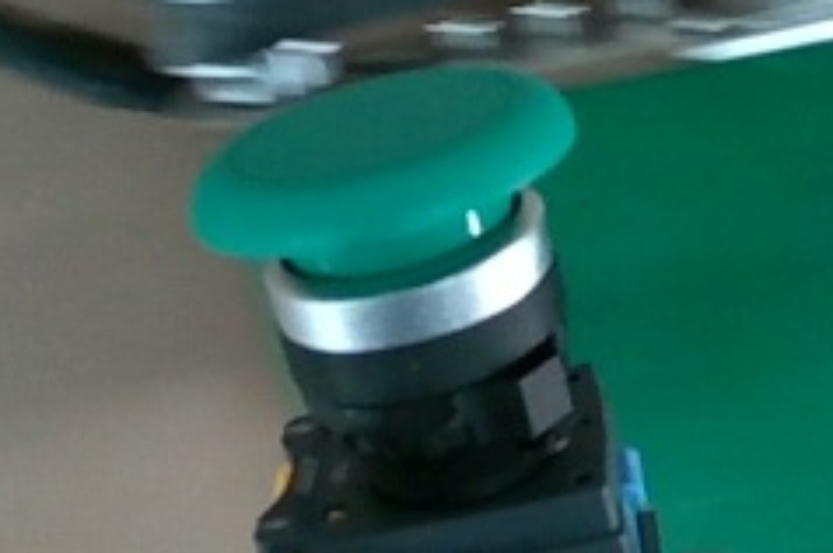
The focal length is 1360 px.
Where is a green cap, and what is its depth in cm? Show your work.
Pixel: (390, 173)
Endpoints: (194, 201), (565, 151)
Size in the image = √((565 − 194)² + (201 − 151)²) = 374 px
True size ≈ 3.8 cm
Distance = focal length × true size ÷ size in the image = 1360 × 3.8 ÷ 374 = 13.8 cm
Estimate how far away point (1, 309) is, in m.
0.297
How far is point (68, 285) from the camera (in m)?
0.296
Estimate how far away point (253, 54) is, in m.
0.212
